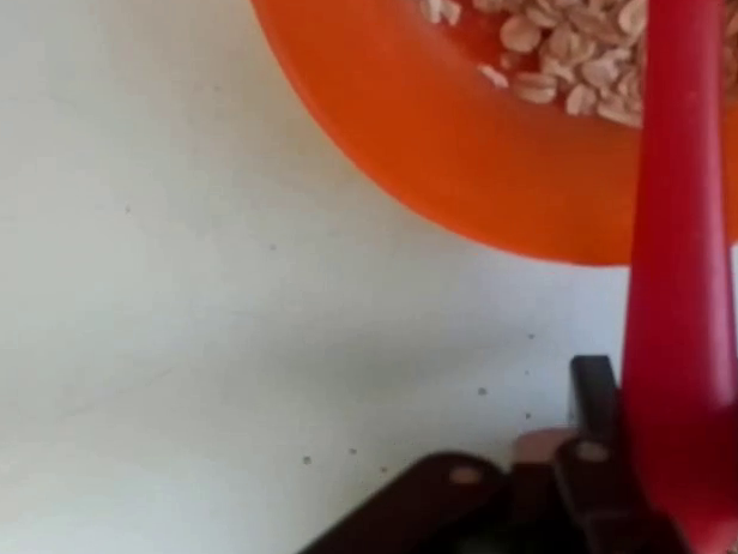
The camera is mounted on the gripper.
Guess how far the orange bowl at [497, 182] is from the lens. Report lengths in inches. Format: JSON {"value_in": 6.7}
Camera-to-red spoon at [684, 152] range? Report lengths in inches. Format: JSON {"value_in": 5.5}
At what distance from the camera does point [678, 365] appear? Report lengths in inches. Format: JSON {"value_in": 5.4}
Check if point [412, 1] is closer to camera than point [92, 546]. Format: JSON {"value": true}
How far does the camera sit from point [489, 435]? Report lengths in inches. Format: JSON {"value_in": 9.3}
